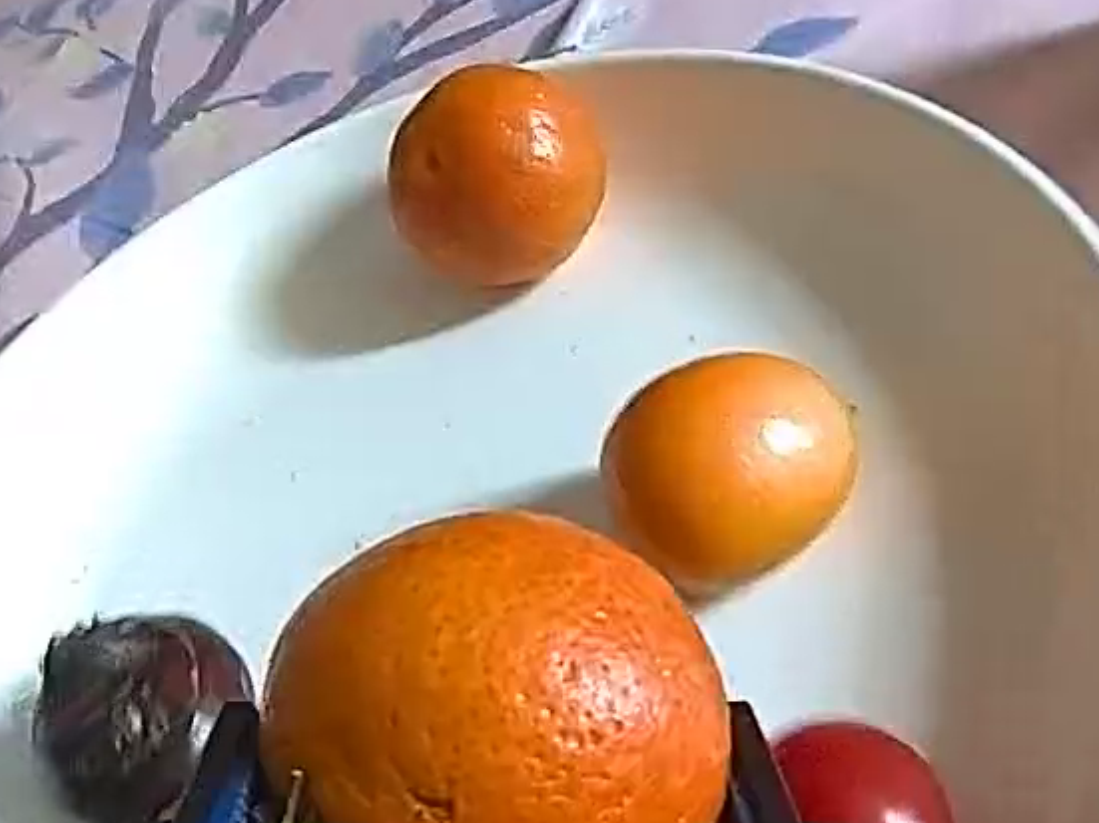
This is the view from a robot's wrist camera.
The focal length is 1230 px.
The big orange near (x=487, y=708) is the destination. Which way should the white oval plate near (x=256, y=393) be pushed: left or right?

right

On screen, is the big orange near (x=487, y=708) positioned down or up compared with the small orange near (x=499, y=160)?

down

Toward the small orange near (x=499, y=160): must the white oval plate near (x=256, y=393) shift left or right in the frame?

right

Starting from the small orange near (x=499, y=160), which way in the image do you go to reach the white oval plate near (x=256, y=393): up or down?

down

